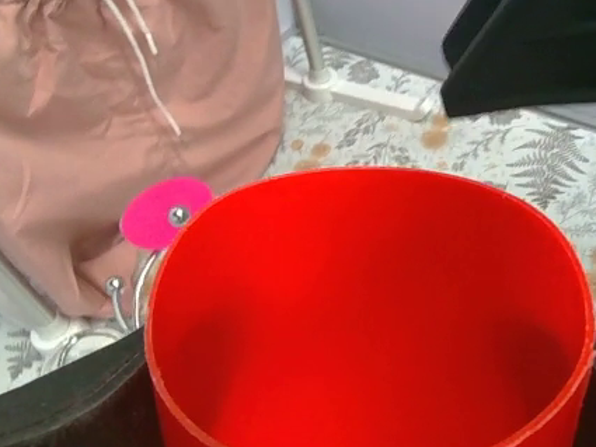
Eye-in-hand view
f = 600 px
Question: What's the range from the camera to the point at 103,101? No need to be exact. Don't use digits.
Answer: Six hundred seventy-five millimetres

Question: depth of the point at 135,105
No need to be exact. Don't use digits.
Answer: Seven hundred nine millimetres

Question: Distance from camera: which is greater, the point at 201,317 or the point at 436,423?
Answer: The point at 436,423

Question: Does the point at 563,201 appear closer to the camera than the point at 230,275 in this picture?
Answer: No

